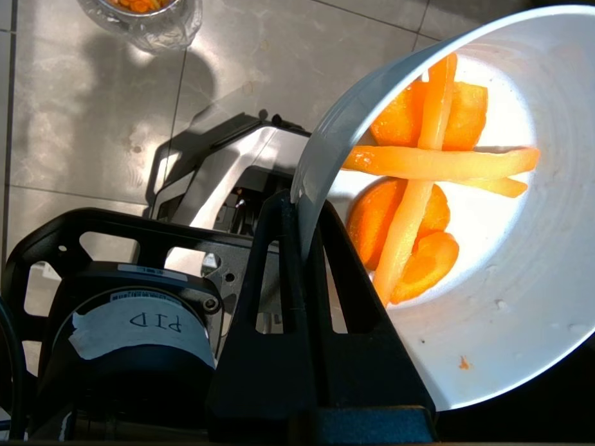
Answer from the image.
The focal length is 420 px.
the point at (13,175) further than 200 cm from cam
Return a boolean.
False
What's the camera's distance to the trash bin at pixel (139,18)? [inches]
27.3 in.
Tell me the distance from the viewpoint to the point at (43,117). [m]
0.931 m.
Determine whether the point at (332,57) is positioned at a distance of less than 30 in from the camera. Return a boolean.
False
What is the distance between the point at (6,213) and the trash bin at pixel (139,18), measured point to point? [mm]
636 mm.
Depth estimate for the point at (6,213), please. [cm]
98.5 cm.
